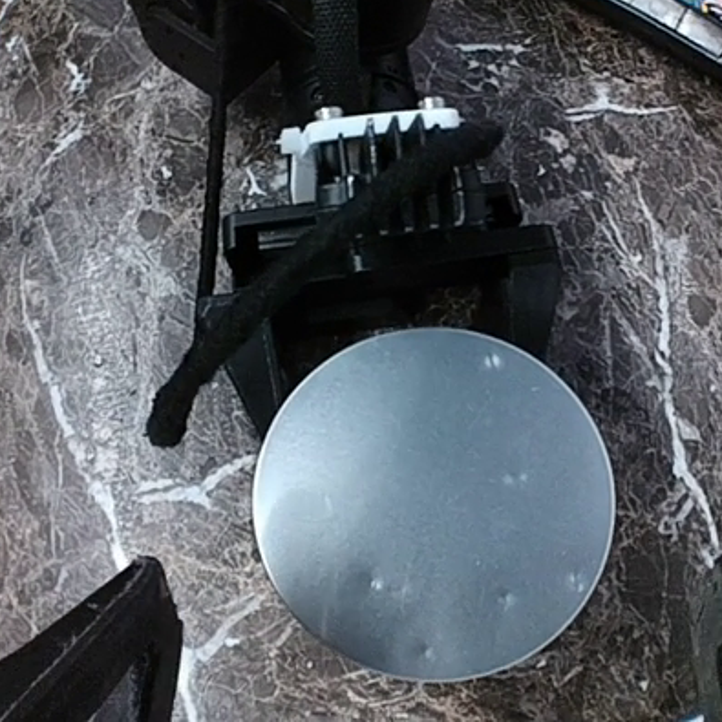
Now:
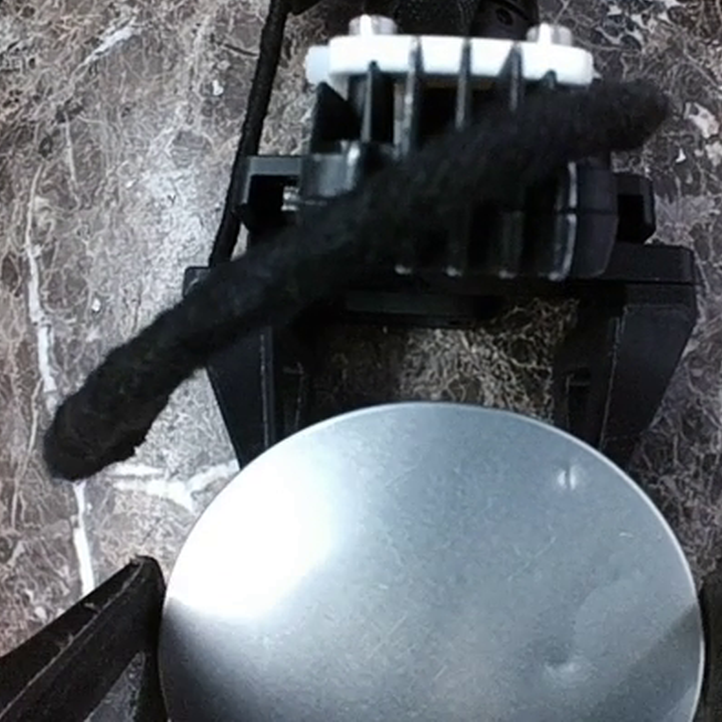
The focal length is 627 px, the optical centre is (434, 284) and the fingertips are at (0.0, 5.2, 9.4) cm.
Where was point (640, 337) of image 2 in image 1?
[525, 290]
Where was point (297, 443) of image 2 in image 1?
[314, 376]
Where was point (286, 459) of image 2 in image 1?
[310, 389]
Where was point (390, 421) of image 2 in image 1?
[376, 345]
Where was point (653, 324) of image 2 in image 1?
[533, 279]
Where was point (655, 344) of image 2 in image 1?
[537, 293]
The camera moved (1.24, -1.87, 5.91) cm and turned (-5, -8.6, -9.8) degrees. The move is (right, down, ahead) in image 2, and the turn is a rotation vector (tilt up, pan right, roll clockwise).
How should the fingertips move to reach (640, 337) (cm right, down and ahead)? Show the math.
In image 1: (525, 290)
Lens distortion: small
Without the rotation = (525, 290) rotated by (5, 8.6, 9.8) degrees = (626, 259)
Parallax in y = 259 − 337 = -78 px
Pixels from centre = 259 − 284 = -25 px
Depth = (focal length × move down − pixels from centre × move ahead) ÷ parallax = (627 × (-1.87) − (-25) × 5.91) ÷ (-78) = (-1172.49 − (-147.75)) ÷ (-78) = -1024.74 ÷ (-78) = 13.1 cm
Right of the camera ≈ 4.5 cm
Down from the camera ≈ 1.2 cm
From the fingertips = (right, down, depth) − fingertips = (4.5, 1.2, 13.1) − (0.0, 5.2, 9.4) = (4.5, -4.0, 3.7) cm
Between the fingers? no
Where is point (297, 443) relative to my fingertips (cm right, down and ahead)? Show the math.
In image 1: (314, 376)
Lens distortion: small
Without the rotation = (314, 376) rotated by (5, 8.6, 9.8) degrees = (401, 306)
Parallax in y = 306 − 443 = -137 px
Pixels from centre = 306 − 284 = 22 px
Depth = (focal length × move down − pixels from centre × move ahead) ÷ parallax = (627 × (-1.87) − 22 × 5.91) ÷ (-137) = (-1172.49 − 130.02) ÷ (-137) = -1302.51 ÷ (-137) = 9.5 cm
Right of the camera ≈ -2.2 cm
Down from the camera ≈ 2.5 cm
From the fingertips = (right, down, depth) − fingertips = (-2.2, 2.5, 9.5) − (0.0, 5.2, 9.4) = (-2.2, -2.7, 0.1) cm
Between the fingers? no
